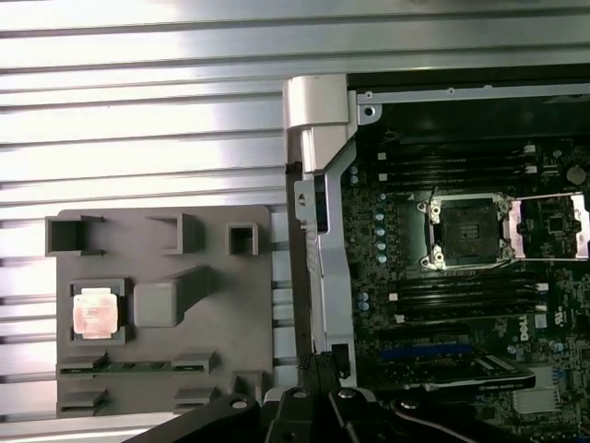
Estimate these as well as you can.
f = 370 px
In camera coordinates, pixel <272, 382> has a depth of 0.372 m.
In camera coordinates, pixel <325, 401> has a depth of 0.120 m.
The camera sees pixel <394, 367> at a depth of 0.325 m.
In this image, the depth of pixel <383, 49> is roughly 0.388 m.
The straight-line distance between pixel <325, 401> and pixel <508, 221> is 0.322 m.
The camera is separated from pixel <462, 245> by 0.364 m.
